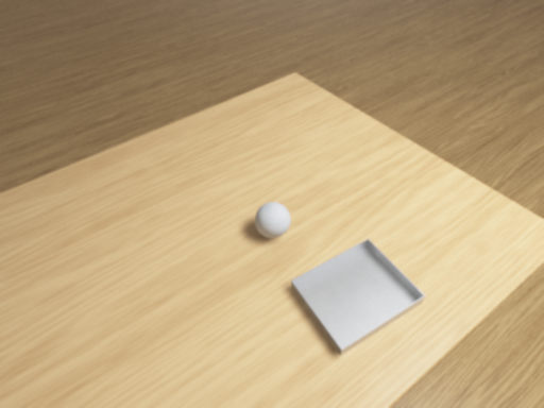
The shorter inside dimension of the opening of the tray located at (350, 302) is 13.3 centimeters.
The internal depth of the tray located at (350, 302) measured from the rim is 2.2 centimeters.
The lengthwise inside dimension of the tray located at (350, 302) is 16.1 centimeters.
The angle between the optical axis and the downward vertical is 44°.
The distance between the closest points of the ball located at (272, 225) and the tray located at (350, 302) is 9.0 centimeters.
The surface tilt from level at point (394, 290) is 0°.
